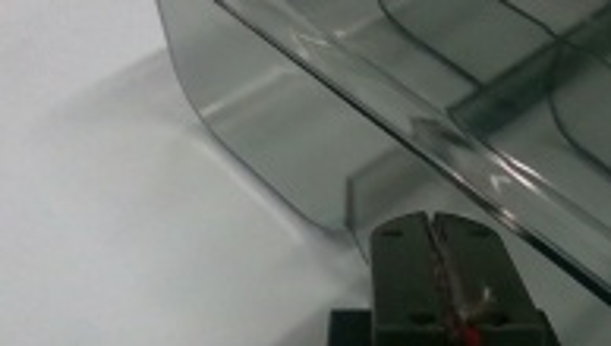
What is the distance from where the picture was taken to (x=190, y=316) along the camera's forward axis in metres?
0.14

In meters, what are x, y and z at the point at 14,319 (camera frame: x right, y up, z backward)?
(-0.057, -0.029, -0.138)

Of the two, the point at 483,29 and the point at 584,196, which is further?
the point at 483,29

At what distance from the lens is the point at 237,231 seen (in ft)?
0.49

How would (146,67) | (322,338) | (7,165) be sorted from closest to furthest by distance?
1. (322,338)
2. (7,165)
3. (146,67)

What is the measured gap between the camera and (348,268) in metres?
0.14

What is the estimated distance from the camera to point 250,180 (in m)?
0.16

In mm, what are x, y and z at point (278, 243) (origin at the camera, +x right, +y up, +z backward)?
(-5, -15, -147)

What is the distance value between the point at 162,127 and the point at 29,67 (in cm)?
4.3

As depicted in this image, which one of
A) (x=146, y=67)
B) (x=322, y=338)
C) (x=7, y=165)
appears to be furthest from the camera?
(x=146, y=67)

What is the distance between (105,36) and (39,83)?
2.3 centimetres

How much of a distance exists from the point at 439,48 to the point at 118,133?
0.09 meters

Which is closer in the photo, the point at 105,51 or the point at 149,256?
the point at 149,256

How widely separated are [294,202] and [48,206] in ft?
0.18

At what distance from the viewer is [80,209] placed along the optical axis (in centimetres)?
15.6

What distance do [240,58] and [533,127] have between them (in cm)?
7.5

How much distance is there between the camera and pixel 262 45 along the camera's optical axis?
0.12m

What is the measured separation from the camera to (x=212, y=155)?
165 millimetres

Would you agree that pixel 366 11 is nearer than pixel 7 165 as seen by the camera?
No

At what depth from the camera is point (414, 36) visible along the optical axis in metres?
0.19

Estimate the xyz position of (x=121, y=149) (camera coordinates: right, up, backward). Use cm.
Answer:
(-4.3, 0.5, -16.8)

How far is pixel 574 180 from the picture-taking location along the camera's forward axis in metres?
0.15

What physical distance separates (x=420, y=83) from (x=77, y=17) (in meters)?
0.10
